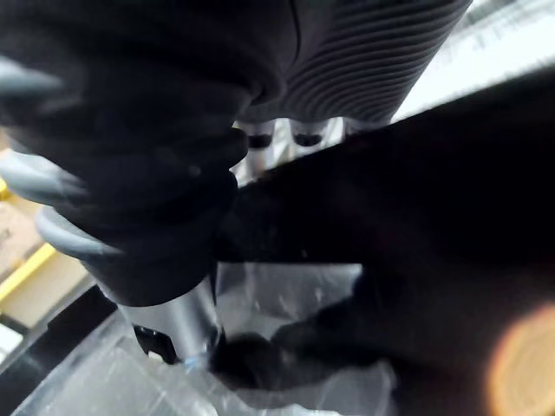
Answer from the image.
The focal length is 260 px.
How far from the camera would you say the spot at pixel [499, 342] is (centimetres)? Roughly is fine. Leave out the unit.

8

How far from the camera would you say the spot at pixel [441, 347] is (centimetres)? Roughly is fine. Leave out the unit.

9

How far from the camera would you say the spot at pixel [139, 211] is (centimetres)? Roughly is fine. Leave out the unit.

7

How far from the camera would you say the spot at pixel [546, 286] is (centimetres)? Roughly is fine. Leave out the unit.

7

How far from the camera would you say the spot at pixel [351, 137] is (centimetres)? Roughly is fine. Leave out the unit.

11

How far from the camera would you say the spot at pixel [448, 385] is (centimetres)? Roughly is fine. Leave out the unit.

8

